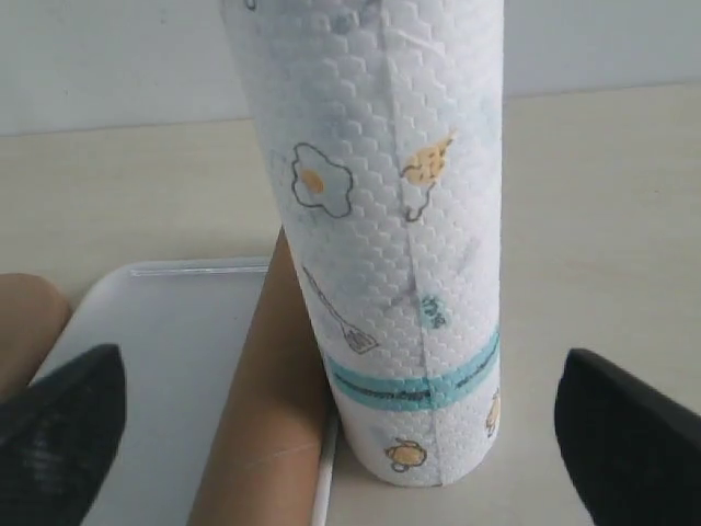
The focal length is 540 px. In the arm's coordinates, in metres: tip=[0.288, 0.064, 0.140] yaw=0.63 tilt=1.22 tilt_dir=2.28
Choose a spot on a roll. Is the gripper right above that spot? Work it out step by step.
Roll: pixel (374, 93)
Where the gripper would land: below the image
Error right in the image ≈ 0.015 m
Error up in the image ≈ 0.060 m
Image right, in the arm's axes = (cos(yaw), sin(yaw)) = (cos(0.63), sin(0.63)) = (0.808, 0.589)
Image up, in the arm's axes = (-sin(yaw), cos(yaw)) = (-0.589, 0.808)
Move = error right · image right + error up · image up = 0.015 · (0.808, 0.589) + 0.060 · (-0.589, 0.808) = (-0.023, 0.057) m
Goal = tip + move = (0.288, 0.064) + (-0.023, 0.057) = (0.265, 0.121) m
Length of the move = √((-0.023)² + 0.057²) = 0.061 m
Lined up (within 0.02 m)? 0.061 ≥ 0.02, so no
